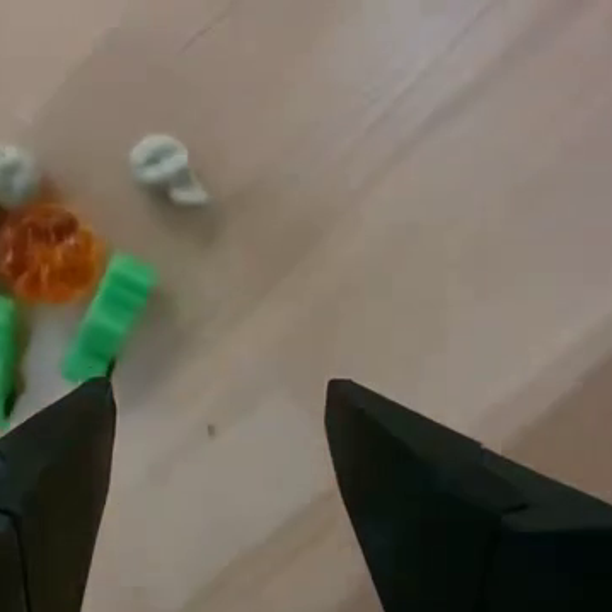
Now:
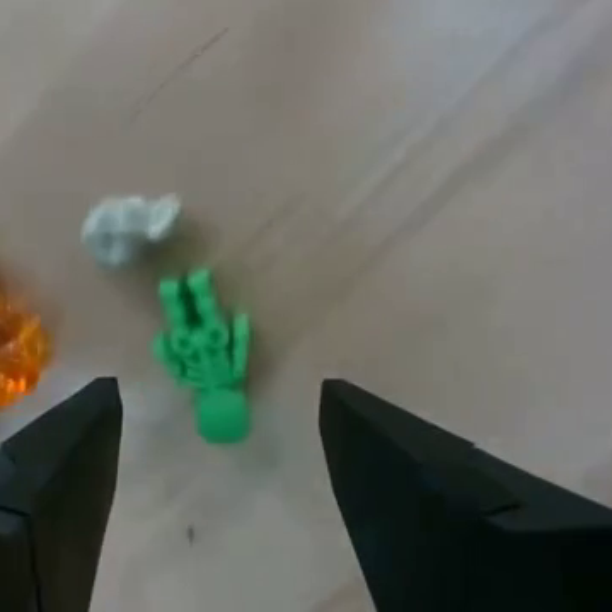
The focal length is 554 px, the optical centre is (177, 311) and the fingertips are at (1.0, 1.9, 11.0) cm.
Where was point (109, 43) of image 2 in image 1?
out of view
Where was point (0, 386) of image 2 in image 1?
[60, 281]
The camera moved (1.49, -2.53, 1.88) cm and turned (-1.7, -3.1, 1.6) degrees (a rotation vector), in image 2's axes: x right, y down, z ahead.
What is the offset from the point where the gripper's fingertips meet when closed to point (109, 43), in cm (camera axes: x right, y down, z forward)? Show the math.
In image 1: out of view, so can't triangulate
Estimated depth ≈ 10.0 cm
Right of the camera = (x - centre x) · depth / focal length = (109 - 177) · 10.0 / 554 = -1.2 cm
Down from the camera = (y - centre y) · depth / focal length = (43 - 311) · 10.0 / 554 = -4.8 cm
From the fingertips = (right, down, depth) - fingertips = (-1.2, -4.8, 10.0) - (1.0, 1.9, 11.0) = (-2.2, -6.7, -1.0) cm
Between the fingers? no
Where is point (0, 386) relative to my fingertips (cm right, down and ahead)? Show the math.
In image 1: (60, 281)
Lens distortion: small
Corrected for the turn = (60, 281) rotated by (1.7, 3.1, -1.6) degrees = (90, 268)
Parallax in y = 268 - 386 = -118 px
Pixels from centre = 268 - 311 = -43 px
Depth = (focal length · move down - pixels from centre · move ahead) / parallax = (554 · (-2.53) - (-43) · 1.88) / (-118) = (-1401.62 - (-80.84)) / (-118) = -1320.78 / (-118) = 11.2 cm
Right of the camera = (x - centre x) · depth / focal length = (0 - 177) · 11.2 / 554 = -3.6 cm
Down from the camera = (y - centre y) · depth / focal length = (386 - 311) · 11.2 / 554 = 1.5 cm
From the fingertips = (right, down, depth) - fingertips = (-3.6, 1.5, 11.2) - (1.0, 1.9, 11.0) = (-4.6, -0.4, 0.2) cm
Between the fingers? maybe
